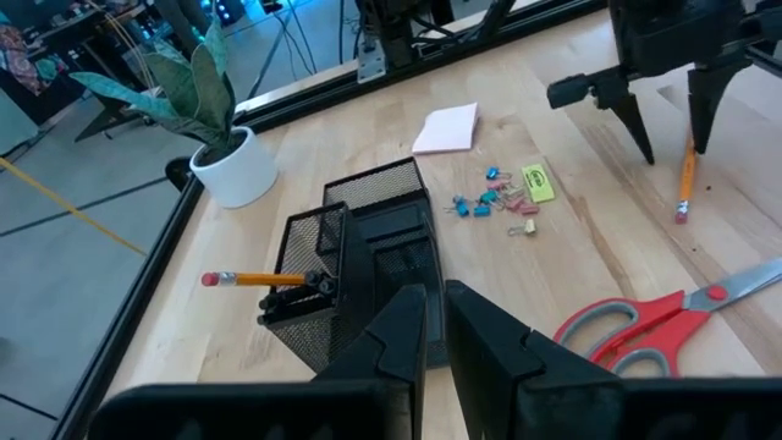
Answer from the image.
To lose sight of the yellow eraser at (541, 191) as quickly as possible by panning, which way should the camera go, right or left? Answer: Left
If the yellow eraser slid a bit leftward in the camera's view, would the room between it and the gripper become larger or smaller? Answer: Smaller
